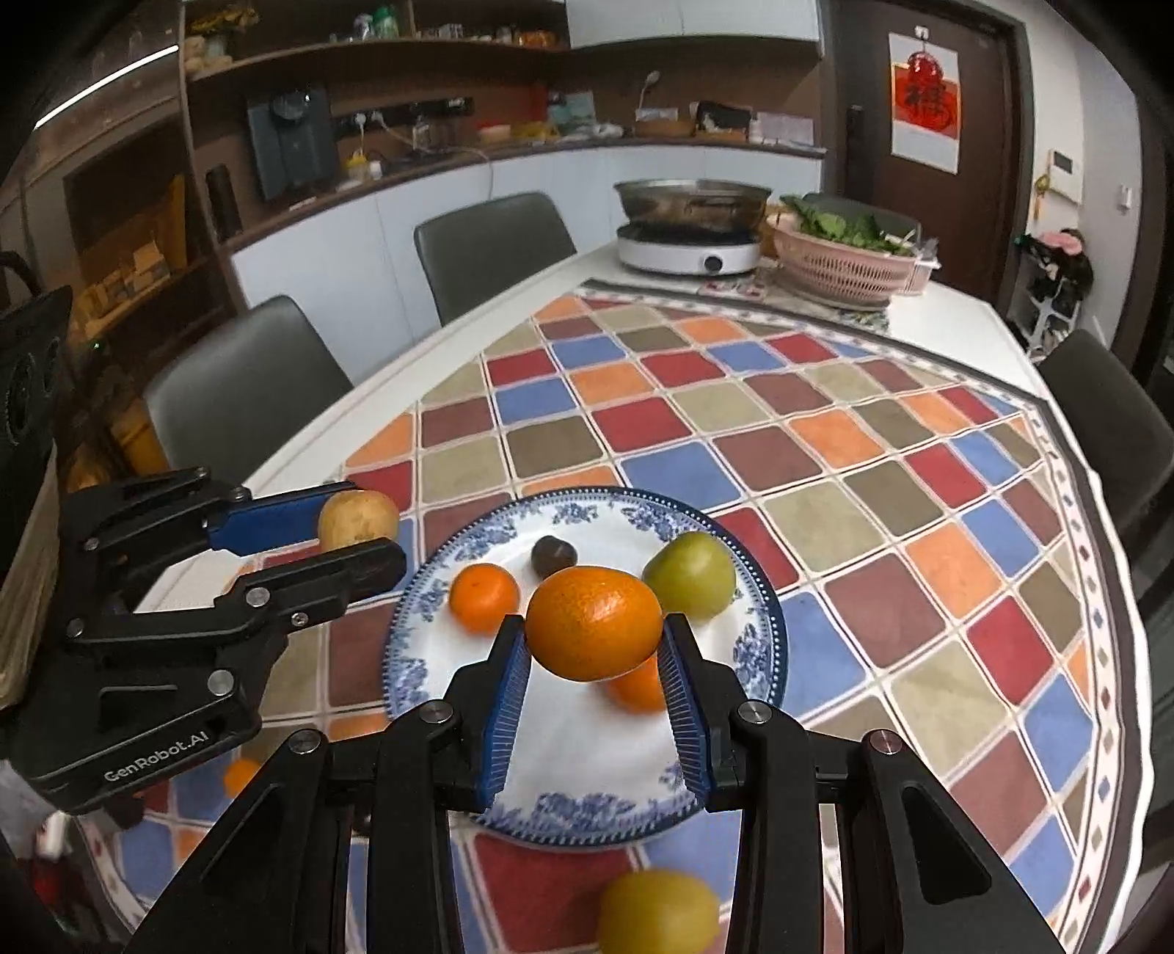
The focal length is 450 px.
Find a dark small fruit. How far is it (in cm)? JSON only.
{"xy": [552, 555], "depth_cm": 25.7}
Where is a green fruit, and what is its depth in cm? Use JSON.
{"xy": [690, 573], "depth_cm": 21.3}
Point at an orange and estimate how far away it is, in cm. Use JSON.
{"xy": [595, 624], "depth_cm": 10.9}
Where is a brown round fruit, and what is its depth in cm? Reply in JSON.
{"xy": [358, 517], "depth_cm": 13.2}
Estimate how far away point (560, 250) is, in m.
0.883
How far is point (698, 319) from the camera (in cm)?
52.4
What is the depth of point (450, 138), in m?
1.150
